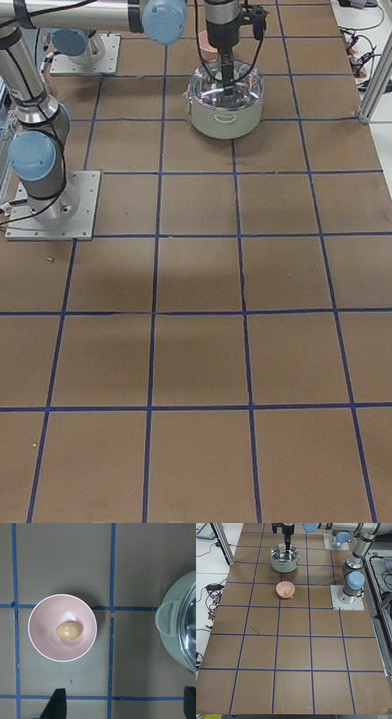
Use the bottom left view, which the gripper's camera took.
required gripper move to reach the pot seen at (x=169, y=623) = Right: 4 in; up: 1 in; forward: 9 in.
left-right and up-down from the tool axis to the egg seen at (x=68, y=631) = Left: 4 in; up: 0 in.
TCP to the egg seen at (x=68, y=631) along tool axis = 11 in.
